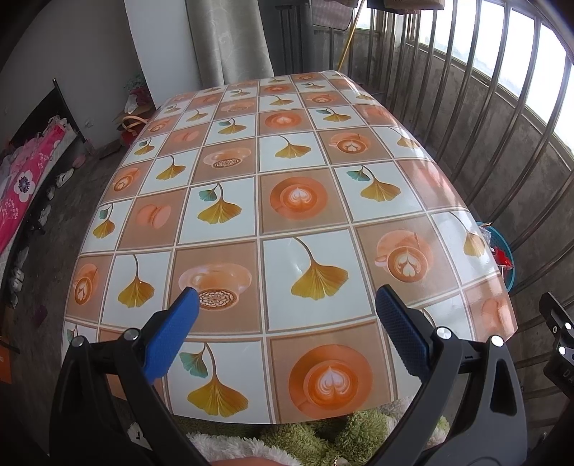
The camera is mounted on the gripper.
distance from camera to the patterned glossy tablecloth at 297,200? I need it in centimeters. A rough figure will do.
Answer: 26
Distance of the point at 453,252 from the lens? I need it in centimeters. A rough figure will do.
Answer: 19
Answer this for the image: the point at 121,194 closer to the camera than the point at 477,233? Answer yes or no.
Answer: No.
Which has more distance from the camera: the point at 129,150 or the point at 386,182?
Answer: point at 129,150
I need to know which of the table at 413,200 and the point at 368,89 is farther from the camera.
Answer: point at 368,89
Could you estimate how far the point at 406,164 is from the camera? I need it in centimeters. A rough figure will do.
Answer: 28
